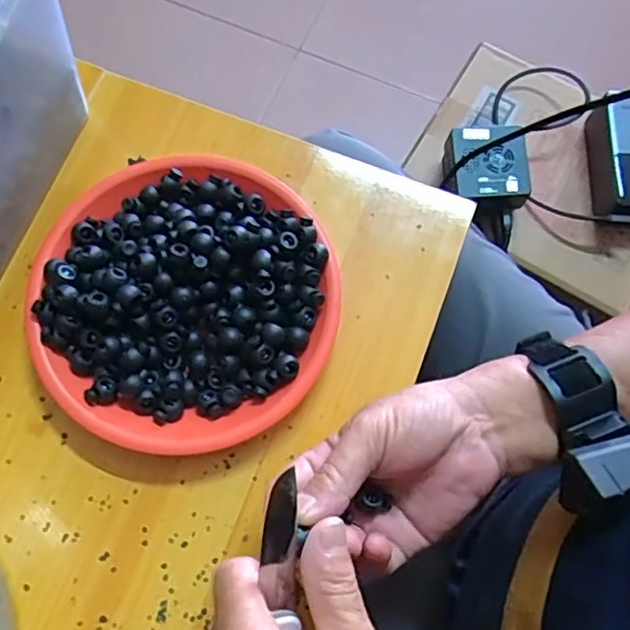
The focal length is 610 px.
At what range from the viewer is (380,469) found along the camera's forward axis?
31.6 cm

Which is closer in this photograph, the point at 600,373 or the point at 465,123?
the point at 600,373

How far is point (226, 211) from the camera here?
0.412 m

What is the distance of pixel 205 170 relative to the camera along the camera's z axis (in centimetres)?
41.9

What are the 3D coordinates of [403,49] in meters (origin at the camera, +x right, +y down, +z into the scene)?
(0.212, -0.638, 1.476)

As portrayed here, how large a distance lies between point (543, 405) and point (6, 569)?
1.077ft

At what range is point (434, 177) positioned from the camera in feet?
2.144

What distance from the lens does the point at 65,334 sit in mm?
378

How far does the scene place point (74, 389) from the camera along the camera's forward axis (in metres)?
0.377

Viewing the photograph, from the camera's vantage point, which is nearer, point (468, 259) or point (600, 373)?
point (600, 373)

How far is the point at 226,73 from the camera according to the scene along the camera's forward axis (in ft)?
3.362

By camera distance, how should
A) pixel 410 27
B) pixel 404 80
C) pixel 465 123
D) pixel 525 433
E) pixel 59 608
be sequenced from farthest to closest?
pixel 404 80
pixel 410 27
pixel 465 123
pixel 59 608
pixel 525 433

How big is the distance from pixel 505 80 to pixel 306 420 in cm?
48.5

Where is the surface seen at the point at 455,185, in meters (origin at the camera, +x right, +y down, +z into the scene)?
(0.135, -0.125, 0.592)

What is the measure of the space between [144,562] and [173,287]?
0.556ft

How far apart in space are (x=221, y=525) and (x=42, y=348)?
156mm

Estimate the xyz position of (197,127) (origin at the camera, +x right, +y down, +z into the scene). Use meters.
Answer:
(-0.086, -0.138, 0.451)

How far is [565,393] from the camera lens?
0.328 metres

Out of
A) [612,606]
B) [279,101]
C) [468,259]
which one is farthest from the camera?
[279,101]

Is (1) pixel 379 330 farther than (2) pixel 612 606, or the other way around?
(1) pixel 379 330

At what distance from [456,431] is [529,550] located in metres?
0.093

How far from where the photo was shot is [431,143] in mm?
663

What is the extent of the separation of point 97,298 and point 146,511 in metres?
0.135
